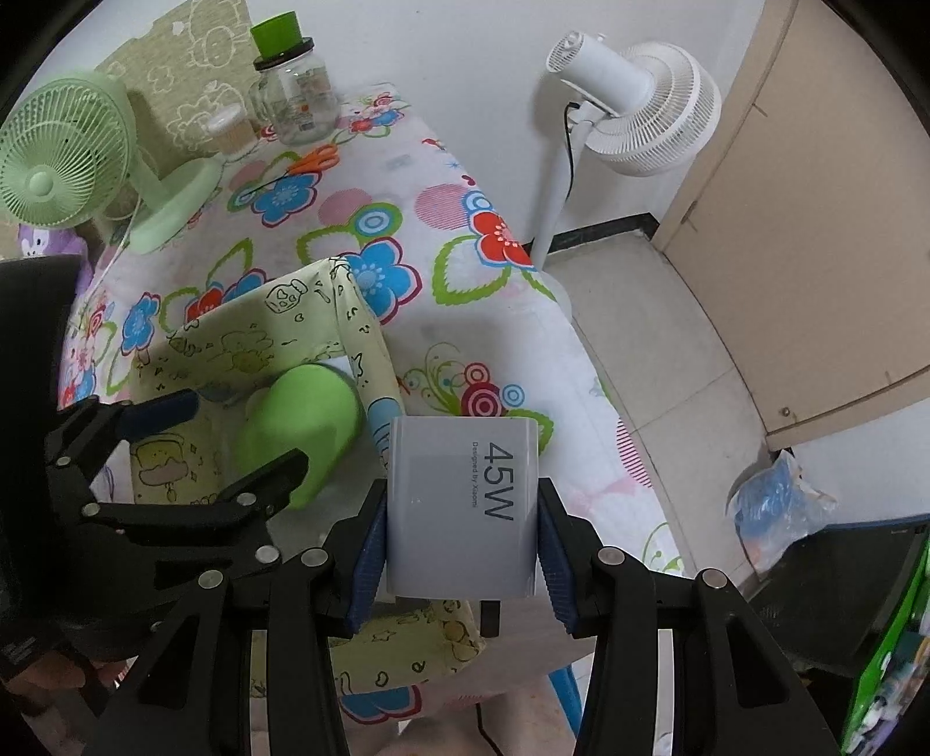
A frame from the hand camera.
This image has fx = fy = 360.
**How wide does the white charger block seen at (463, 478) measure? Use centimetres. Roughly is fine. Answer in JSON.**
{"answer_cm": 4}

